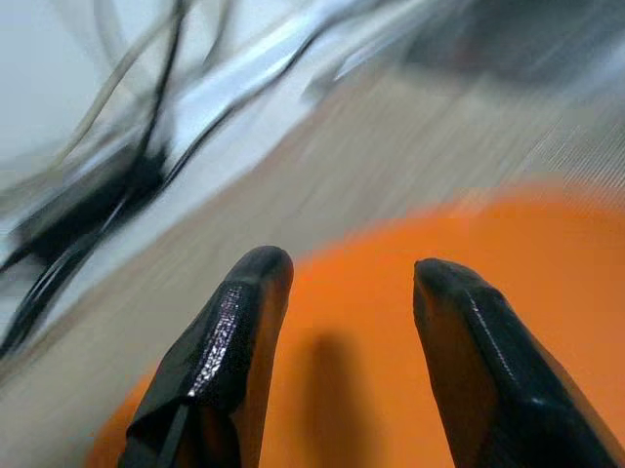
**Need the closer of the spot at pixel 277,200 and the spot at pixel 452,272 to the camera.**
the spot at pixel 452,272

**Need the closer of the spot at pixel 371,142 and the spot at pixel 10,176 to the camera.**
the spot at pixel 371,142

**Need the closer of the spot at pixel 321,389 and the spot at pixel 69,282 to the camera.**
the spot at pixel 321,389

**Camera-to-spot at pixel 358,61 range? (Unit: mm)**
335 mm

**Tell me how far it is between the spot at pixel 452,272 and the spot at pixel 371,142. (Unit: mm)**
170 mm

